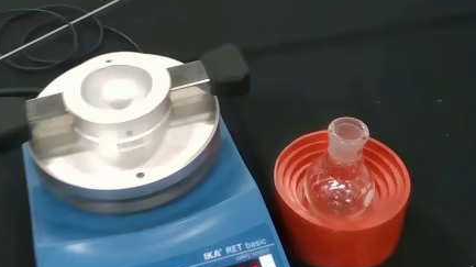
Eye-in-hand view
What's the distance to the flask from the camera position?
around 46.9 cm
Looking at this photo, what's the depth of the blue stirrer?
around 43.8 cm
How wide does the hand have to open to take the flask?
around 4.1 cm
